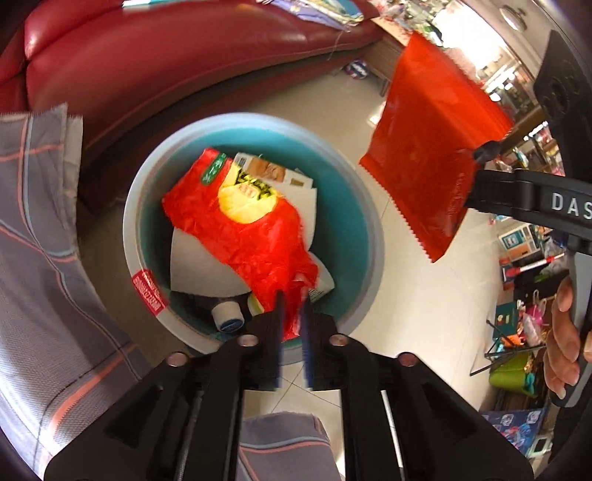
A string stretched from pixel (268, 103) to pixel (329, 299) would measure 90.4cm.
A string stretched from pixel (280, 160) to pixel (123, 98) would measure 27.5cm.
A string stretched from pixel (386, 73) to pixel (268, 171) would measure 161.5cm.
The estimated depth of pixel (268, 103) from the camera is 84.6cm.
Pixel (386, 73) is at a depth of 117.9cm.
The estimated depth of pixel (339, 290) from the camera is 22.8cm.
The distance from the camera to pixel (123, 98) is 22.6cm.
